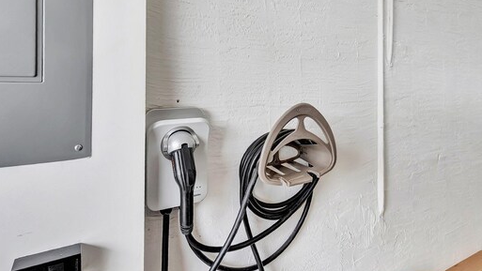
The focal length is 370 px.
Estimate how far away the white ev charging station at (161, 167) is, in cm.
65.0
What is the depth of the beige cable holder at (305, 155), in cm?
71.7
